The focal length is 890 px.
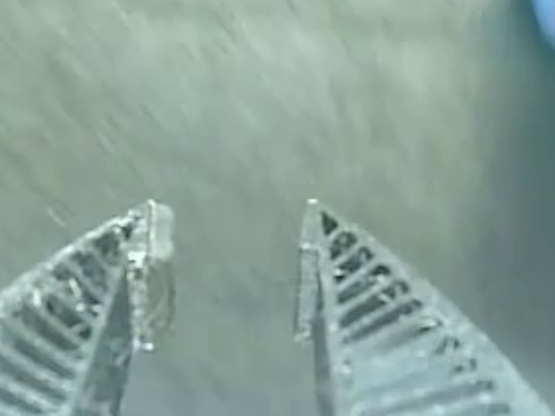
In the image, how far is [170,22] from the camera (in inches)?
8.05

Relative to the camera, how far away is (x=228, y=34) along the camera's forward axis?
0.674ft

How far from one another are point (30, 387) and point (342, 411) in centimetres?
3.3

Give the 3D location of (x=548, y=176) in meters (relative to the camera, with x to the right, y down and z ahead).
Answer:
(0.060, -0.008, 0.208)

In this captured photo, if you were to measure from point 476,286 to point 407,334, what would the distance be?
103 millimetres

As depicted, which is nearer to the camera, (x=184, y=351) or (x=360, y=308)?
(x=360, y=308)

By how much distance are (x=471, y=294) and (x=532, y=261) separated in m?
0.01

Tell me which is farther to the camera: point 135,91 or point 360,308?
point 135,91

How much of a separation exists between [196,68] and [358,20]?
39mm

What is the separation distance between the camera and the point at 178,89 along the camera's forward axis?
0.669 ft

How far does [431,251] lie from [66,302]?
4.46 inches

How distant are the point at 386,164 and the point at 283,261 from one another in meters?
0.03

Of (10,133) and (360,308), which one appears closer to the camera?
(360,308)

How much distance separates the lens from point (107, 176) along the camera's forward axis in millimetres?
201

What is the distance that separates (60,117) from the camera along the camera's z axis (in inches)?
7.92

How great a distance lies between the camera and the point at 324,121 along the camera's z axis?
0.21 meters

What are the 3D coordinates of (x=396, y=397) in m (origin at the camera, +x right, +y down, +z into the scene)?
(0.012, 0.019, 0.098)

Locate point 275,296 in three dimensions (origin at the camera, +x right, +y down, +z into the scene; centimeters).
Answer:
(-0.1, 1.9, 20.3)

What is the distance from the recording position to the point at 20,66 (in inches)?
7.92

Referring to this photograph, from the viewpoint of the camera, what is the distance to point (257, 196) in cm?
20.4

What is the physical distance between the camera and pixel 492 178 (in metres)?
0.21
